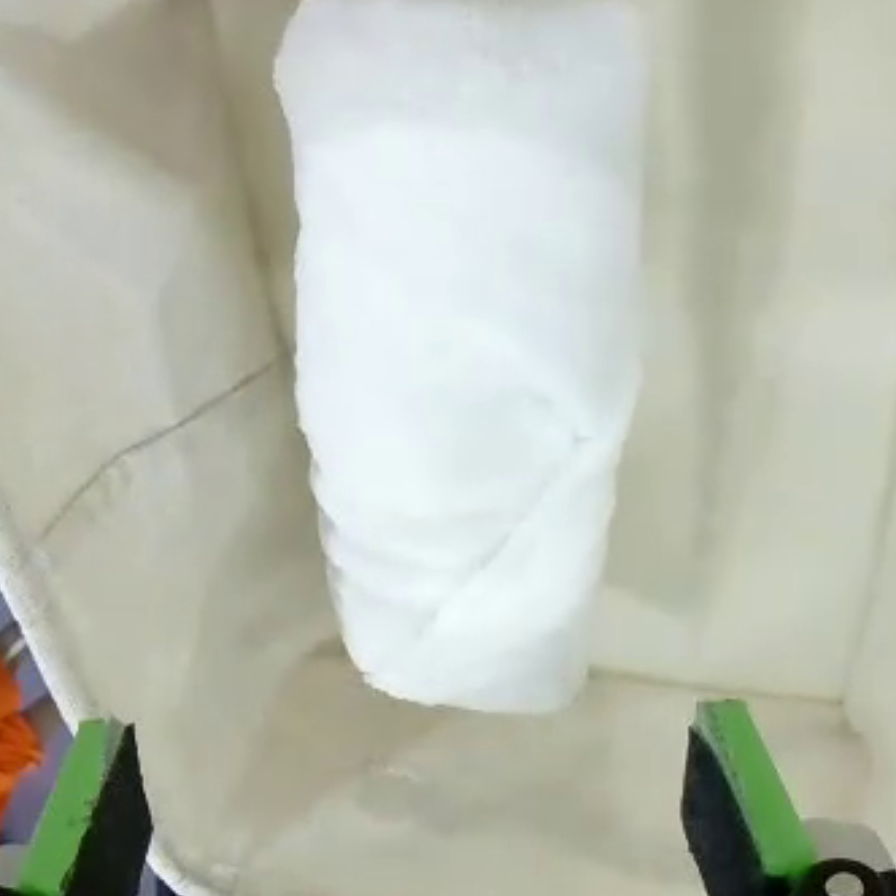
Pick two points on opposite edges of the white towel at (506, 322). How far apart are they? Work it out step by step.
Physical span: about 8.3 cm
Edge pixels: (295, 322), (640, 322)
Span in the image = 640 - 295 = 345 px
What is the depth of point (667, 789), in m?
0.309
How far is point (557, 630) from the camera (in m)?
0.275
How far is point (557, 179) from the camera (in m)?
0.192
